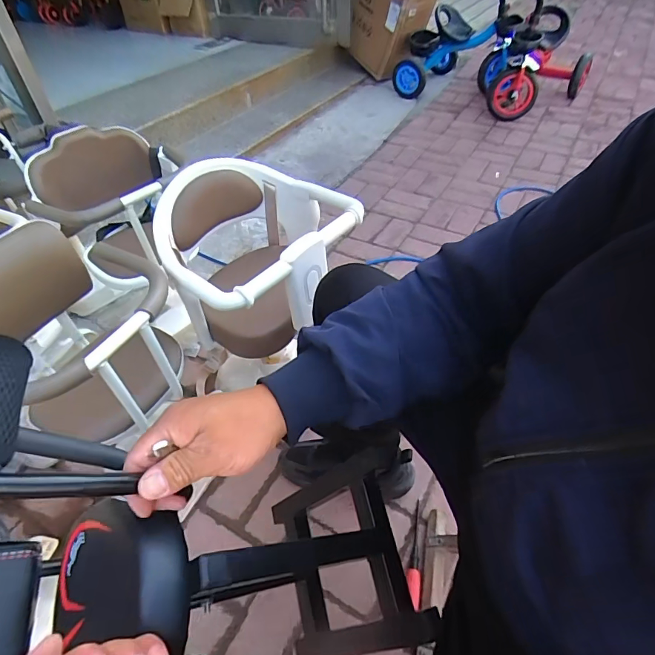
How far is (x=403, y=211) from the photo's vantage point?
1.580m

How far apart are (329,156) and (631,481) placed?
6.319ft

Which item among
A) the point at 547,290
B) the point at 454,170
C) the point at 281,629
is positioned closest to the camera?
the point at 547,290

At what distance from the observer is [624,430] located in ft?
0.755

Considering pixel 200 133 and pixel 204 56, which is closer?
pixel 200 133

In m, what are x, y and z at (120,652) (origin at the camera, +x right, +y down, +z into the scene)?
(-0.119, 0.186, 0.240)

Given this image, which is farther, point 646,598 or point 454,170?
point 454,170

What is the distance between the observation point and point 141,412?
0.650 metres

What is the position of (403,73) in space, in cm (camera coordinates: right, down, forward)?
(39.2, -131.2, 215.6)

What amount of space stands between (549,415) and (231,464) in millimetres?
222

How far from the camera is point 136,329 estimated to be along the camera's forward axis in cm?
56.5

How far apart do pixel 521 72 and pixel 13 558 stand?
8.064 ft

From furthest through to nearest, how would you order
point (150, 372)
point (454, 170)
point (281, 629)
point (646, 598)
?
point (454, 170) → point (281, 629) → point (150, 372) → point (646, 598)

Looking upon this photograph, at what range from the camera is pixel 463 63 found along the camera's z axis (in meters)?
2.353

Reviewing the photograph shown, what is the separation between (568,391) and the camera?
0.258m

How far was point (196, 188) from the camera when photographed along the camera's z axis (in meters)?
0.764

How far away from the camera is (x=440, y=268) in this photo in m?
0.391

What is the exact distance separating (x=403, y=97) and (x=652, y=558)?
249.5 cm

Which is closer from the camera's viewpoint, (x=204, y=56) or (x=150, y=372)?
(x=150, y=372)

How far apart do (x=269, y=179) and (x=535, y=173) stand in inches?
54.47

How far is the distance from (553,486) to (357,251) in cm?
123.3

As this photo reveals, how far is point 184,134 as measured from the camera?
179.0 centimetres

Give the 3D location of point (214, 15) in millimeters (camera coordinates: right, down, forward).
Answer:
(-569, -1568, 2090)
